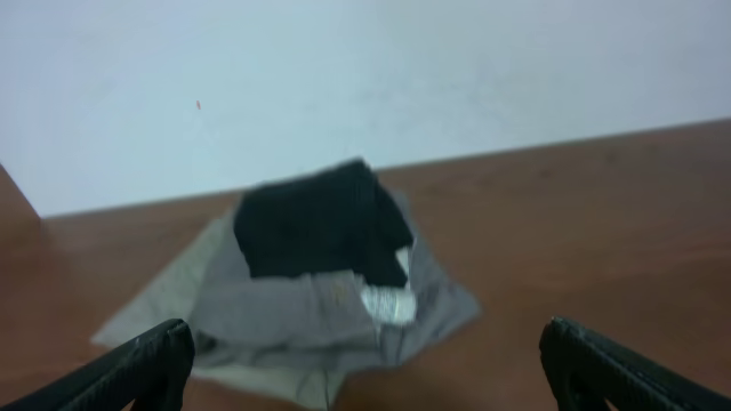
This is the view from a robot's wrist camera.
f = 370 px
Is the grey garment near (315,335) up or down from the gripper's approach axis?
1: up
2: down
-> 2
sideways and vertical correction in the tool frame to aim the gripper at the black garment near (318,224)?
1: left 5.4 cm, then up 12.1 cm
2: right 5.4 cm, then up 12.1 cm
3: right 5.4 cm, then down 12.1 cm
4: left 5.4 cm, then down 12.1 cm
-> 4
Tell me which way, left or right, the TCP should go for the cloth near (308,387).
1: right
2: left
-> 2
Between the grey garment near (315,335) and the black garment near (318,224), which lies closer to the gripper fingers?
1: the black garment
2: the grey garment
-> 2
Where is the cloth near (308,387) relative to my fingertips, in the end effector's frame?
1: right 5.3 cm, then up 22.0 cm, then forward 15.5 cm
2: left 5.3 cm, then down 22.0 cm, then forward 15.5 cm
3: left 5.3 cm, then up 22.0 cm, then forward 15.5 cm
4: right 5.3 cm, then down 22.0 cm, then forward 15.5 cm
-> 2
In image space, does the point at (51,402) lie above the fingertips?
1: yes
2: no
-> 2
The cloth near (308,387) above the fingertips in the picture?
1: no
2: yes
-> 1
